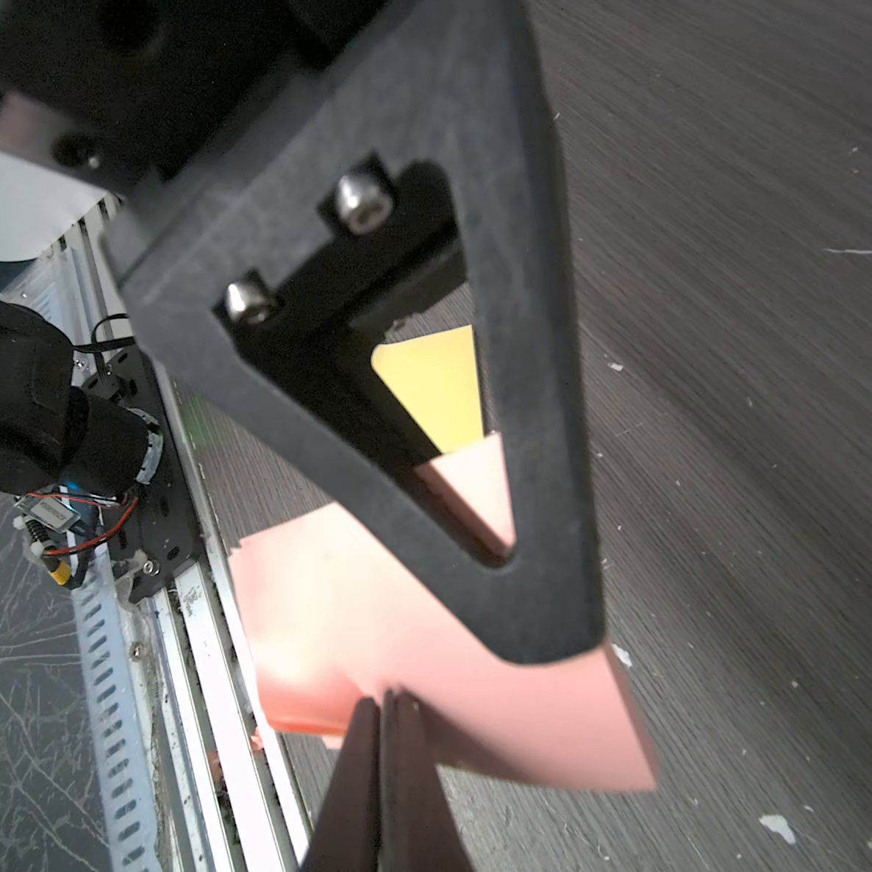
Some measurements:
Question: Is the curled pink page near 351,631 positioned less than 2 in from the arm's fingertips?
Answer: yes

